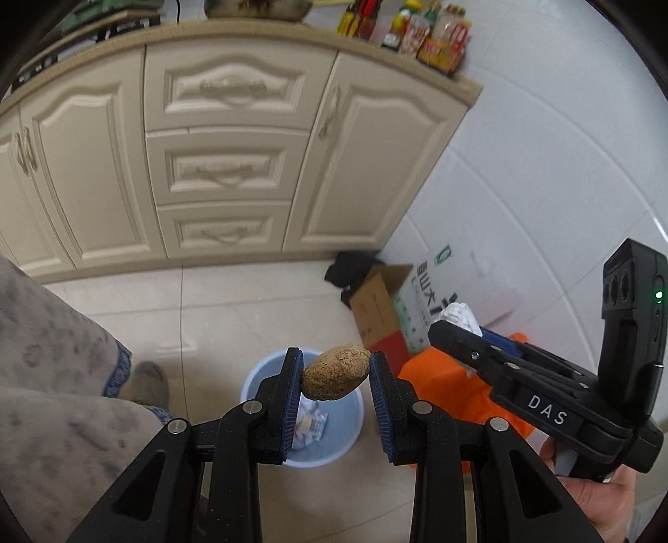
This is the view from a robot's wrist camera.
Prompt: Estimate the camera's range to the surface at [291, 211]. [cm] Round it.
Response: approx. 71 cm

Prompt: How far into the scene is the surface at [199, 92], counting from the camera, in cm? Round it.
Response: approx. 35 cm

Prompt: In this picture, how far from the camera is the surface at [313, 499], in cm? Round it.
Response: approx. 58 cm

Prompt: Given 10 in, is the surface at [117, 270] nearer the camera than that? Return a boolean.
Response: false

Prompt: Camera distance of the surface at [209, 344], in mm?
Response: approx. 759 mm

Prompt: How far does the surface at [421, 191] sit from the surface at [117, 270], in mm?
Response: approx. 1027 mm

